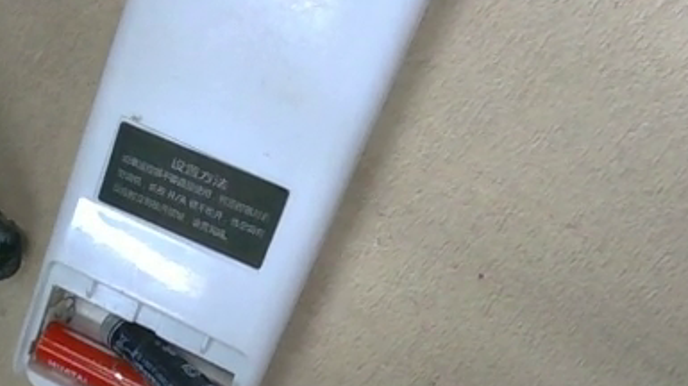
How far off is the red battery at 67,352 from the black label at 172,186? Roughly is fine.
5 centimetres
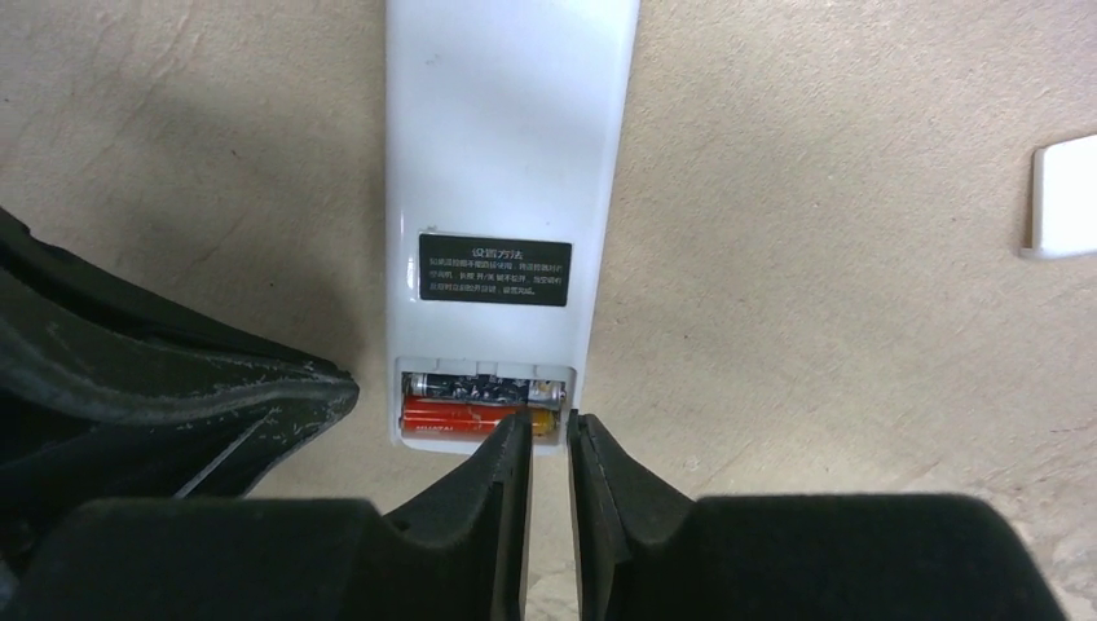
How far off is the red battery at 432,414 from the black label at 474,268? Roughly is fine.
5 centimetres
